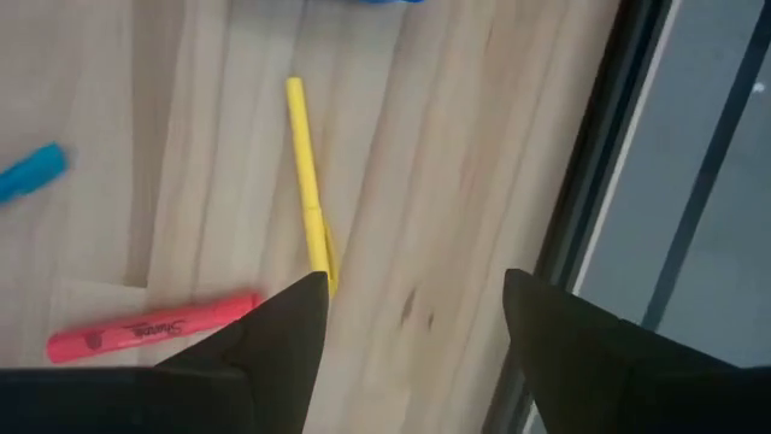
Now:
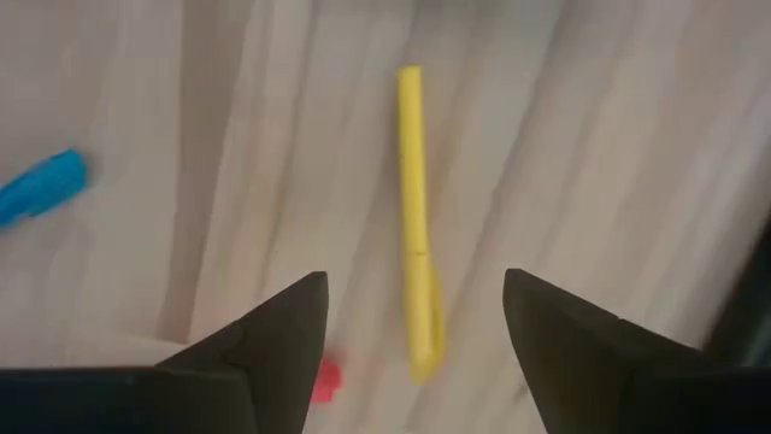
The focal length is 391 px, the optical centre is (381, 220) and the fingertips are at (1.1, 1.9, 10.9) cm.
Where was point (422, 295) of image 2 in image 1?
[317, 239]
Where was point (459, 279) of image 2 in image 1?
[347, 227]
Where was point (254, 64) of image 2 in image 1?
[185, 79]
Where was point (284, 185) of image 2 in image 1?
[212, 167]
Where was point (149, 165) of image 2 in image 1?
[111, 153]
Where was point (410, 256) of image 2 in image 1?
[306, 210]
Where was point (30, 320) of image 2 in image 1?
[23, 273]
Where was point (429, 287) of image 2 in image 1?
[322, 232]
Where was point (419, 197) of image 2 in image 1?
[309, 168]
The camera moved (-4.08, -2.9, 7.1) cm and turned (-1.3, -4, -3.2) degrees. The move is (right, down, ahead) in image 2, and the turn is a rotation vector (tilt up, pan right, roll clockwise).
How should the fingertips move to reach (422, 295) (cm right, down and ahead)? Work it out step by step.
Match in image 1: (317, 239)
Lens distortion: small
Corrected for the turn = (317, 239) rotated by (1.3, 4, 3.2) degrees = (344, 227)
Disparity in x = 344 − 422 = -78 px
Pixels from centre = 344 − 381 = -37 px
Depth = (focal length × move right − pixels from centre × move ahead) ÷ disparity = (391 × (-4.08) − (-37) × 7.1) ÷ (-78) = (-1595.28 − (-262.7)) ÷ (-78) = -1332.58 ÷ (-78) = 17.1 cm
Right of the camera = (x − centre x) × depth ÷ focal length = (422 − 381) × 17.1 ÷ 391 = 1.8 cm
Down from the camera = (y − centre y) × depth ÷ focal length = (295 − 220) × 17.1 ÷ 391 = 3.3 cm
Offset = (right, down, depth) − fingertips = (1.8, 3.3, 17.1) − (1.1, 1.9, 10.9) = (0.7, 1.4, 6.2) cm
Between the fingers? no
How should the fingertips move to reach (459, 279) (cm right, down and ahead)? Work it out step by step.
Match in image 1: (347, 227)
Lens distortion: small
Corrected for the turn = (347, 227) rotated by (1.3, 4, 3.2) degrees = (374, 217)
Disparity in x = 374 − 459 = -85 px
Pixels from centre = 374 − 381 = -7 px
Depth = (focal length × move right − pixels from centre × move ahead) ÷ disparity = (391 × (-4.08) − (-7) × 7.1) ÷ (-85) = (-1595.28 − (-49.7)) ÷ (-85) = -1545.58 ÷ (-85) = 18.2 cm
Right of the camera = (x − centre x) × depth ÷ focal length = (459 − 381) × 18.2 ÷ 391 = 3.6 cm
Down from the camera = (y − centre y) × depth ÷ focal length = (279 − 220) × 18.2 ÷ 391 = 2.7 cm
Offset = (right, down, depth) − fingertips = (3.6, 2.7, 18.2) − (1.1, 1.9, 10.9) = (2.5, 0.8, 7.3) cm
Between the fingers? no
